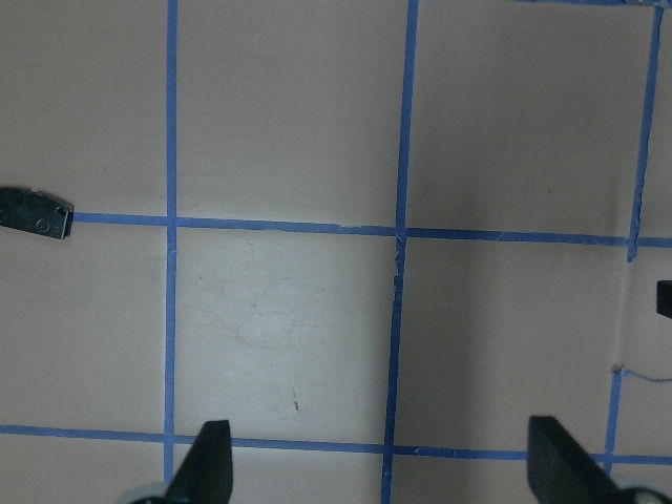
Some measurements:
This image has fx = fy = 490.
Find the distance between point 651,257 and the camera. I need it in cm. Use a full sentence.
Along the camera's viewing axis, point 651,257 is 50.6 centimeters out.

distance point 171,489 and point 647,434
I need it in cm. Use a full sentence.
Going straight from point 171,489 to point 647,434 covers 57.9 centimeters.

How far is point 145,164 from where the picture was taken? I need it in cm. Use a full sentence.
The estimated depth of point 145,164 from the camera is 49.8 centimeters.

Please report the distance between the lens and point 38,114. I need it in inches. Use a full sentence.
Point 38,114 appears at a camera distance of 19.4 inches.

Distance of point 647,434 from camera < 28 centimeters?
no

